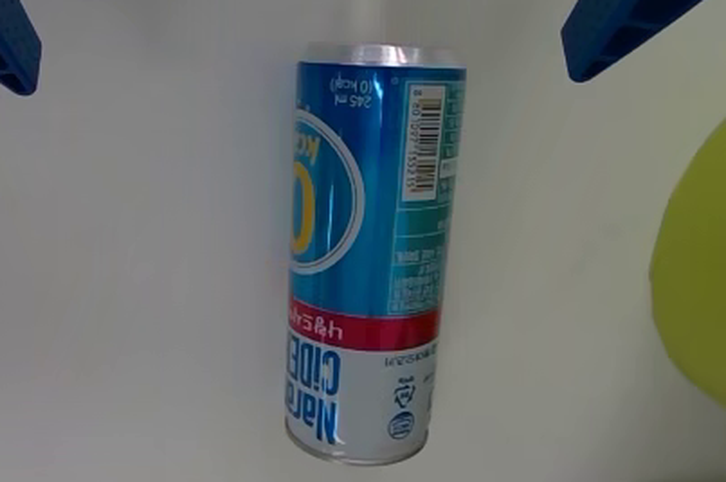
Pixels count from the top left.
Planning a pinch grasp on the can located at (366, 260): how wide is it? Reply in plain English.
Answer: My estimate is 0.049 m.
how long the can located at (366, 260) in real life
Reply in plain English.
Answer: Probably 0.133 m.
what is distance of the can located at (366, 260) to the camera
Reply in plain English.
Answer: Close to 0.214 m.
